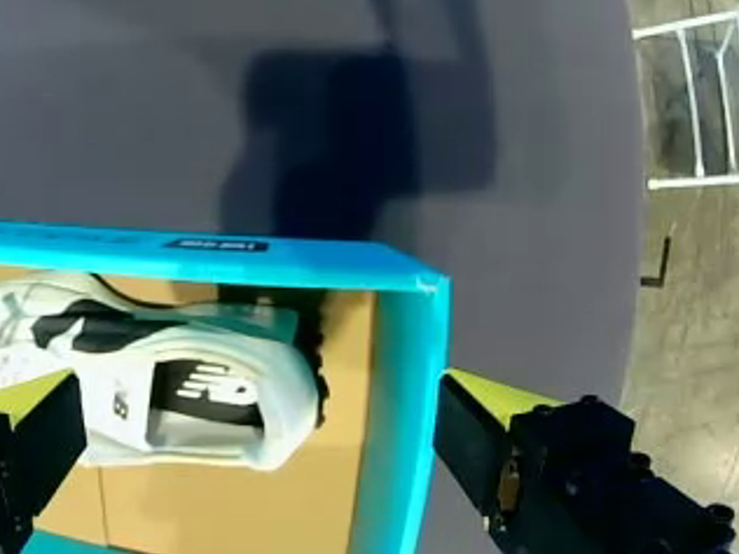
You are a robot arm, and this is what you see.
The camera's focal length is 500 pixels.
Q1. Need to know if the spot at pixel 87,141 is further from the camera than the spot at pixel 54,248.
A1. Yes.

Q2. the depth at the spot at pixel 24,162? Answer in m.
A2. 0.30 m.

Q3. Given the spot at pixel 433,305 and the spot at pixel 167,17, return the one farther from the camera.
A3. The spot at pixel 167,17.

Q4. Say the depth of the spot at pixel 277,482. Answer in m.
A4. 0.37 m.

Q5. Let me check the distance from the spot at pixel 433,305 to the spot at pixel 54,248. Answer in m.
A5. 0.18 m.

